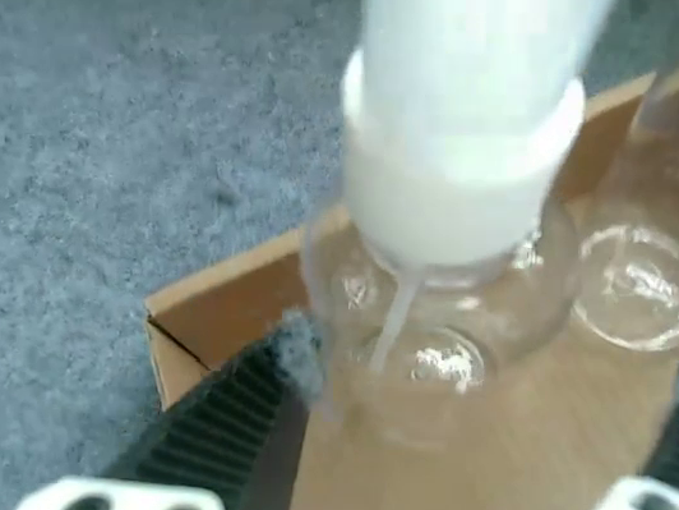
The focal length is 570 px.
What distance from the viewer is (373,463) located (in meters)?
0.151

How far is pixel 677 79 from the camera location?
0.468 ft

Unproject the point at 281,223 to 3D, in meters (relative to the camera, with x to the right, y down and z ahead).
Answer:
(-0.019, -0.010, 0.188)

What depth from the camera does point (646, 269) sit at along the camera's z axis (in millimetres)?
161

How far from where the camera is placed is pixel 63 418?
0.556ft

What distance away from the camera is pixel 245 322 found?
0.508 ft

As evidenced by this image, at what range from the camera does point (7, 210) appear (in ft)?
0.675

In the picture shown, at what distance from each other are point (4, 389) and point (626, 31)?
9.31 inches

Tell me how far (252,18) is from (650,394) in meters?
0.193

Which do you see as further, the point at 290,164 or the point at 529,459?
the point at 290,164

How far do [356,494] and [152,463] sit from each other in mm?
77

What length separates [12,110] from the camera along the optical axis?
22.7 cm

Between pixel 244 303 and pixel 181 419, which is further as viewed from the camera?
pixel 244 303

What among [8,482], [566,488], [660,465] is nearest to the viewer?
[660,465]

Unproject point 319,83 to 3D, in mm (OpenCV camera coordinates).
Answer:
(-7, -63, 212)

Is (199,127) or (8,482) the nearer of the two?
(8,482)

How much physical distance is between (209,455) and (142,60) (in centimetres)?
18.7

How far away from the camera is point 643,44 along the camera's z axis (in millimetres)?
199

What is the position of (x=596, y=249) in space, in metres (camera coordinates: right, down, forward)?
(0.074, -0.001, 0.165)

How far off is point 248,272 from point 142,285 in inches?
2.50

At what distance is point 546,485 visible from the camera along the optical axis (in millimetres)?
143

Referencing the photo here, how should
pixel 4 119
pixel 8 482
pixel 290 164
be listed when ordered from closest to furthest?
pixel 8 482
pixel 290 164
pixel 4 119

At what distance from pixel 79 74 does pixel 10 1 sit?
67 millimetres
